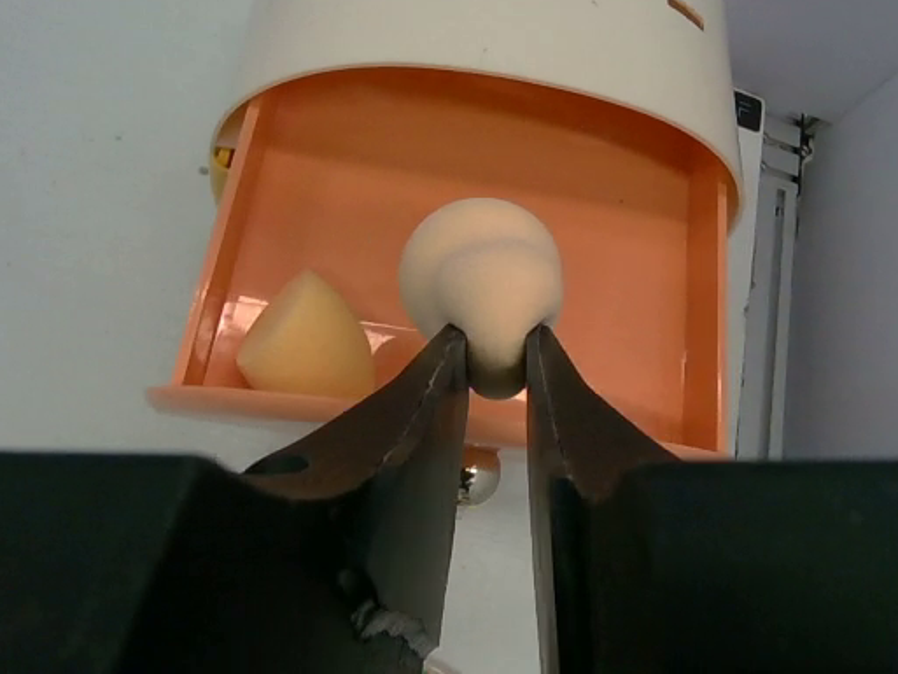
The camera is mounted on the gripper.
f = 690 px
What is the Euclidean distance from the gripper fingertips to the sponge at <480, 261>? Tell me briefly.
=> The sponge at <480, 261> sits 2 cm from the gripper's fingertips.
